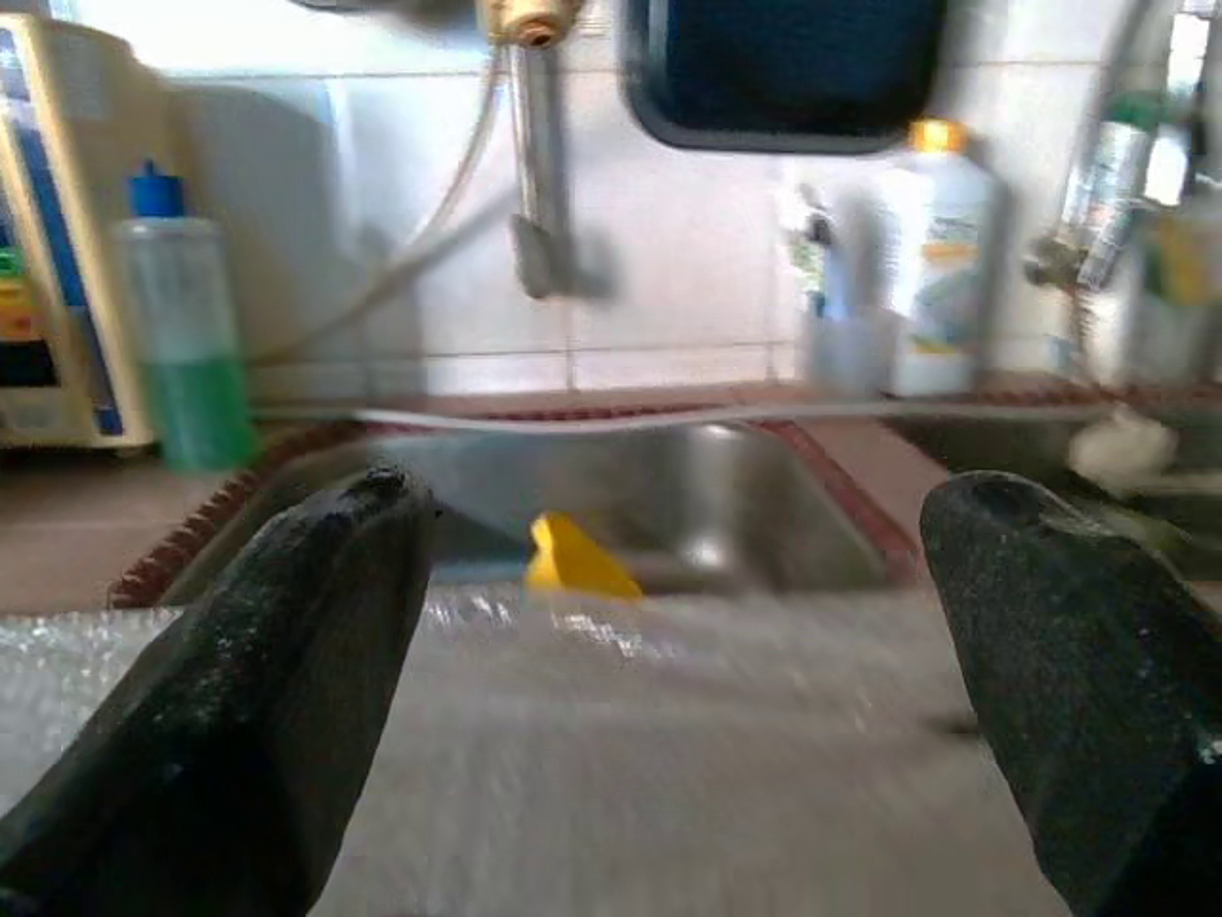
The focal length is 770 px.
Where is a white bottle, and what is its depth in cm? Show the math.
Pixel: (940, 201)
Endpoints: (939, 121), (939, 394)
Apparent size = 394 - 121 = 273 px
Real size ≈ 22.3 cm
Distance = focal length * real size / apparent size = 770 * 22.3 / 273 = 62.9 cm
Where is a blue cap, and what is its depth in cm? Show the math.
Pixel: (159, 195)
Endpoints: (157, 169), (157, 216)
Apparent size = 216 - 169 = 47 px
Real size ≈ 2.9 cm
Distance = focal length * real size / apparent size = 770 * 2.9 / 47 = 47.5 cm
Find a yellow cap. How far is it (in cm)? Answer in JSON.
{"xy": [936, 134], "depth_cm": 61.9}
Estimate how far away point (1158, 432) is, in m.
0.65
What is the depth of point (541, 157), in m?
0.64
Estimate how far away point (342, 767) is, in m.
0.07
